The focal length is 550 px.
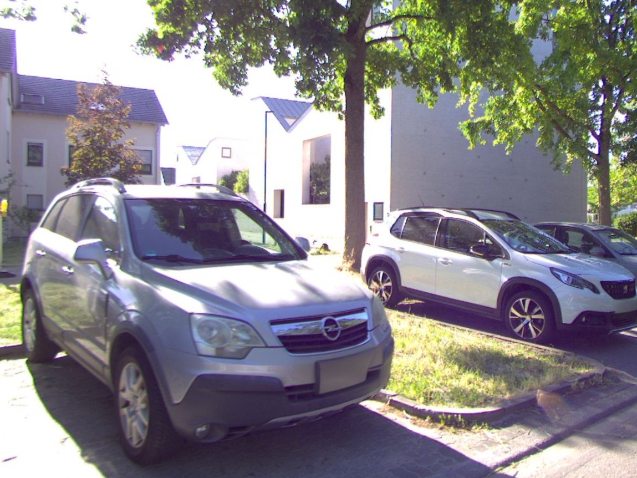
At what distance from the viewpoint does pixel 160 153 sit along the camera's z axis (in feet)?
115

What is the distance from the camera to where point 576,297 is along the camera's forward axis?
6120 mm

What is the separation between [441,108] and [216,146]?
3213cm

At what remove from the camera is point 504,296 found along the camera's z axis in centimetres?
681

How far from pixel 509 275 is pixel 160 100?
34663mm

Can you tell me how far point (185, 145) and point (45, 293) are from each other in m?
68.3

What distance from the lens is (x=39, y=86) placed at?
34.4m

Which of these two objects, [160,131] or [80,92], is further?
[160,131]

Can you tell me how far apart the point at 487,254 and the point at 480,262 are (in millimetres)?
136

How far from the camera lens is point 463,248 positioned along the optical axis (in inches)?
288

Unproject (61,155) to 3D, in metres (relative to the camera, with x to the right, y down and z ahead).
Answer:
(-14.84, -4.69, 32.53)

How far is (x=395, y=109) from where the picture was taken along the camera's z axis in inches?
1119

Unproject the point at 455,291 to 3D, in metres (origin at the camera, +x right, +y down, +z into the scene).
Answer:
(1.86, 0.69, 7.38)

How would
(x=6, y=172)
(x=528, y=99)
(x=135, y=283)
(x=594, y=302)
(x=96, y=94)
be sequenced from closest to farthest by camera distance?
(x=135, y=283) < (x=594, y=302) < (x=528, y=99) < (x=96, y=94) < (x=6, y=172)

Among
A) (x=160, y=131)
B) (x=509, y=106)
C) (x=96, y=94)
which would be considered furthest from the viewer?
(x=160, y=131)

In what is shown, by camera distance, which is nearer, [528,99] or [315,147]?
[528,99]

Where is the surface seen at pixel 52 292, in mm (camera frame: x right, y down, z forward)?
(-2408, 463, 5157)

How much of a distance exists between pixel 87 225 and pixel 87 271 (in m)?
0.64

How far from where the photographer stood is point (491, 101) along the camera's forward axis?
2050 cm

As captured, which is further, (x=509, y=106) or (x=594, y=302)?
(x=509, y=106)

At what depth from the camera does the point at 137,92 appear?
1478 inches

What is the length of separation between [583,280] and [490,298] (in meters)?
1.17

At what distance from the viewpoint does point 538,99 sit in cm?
1926
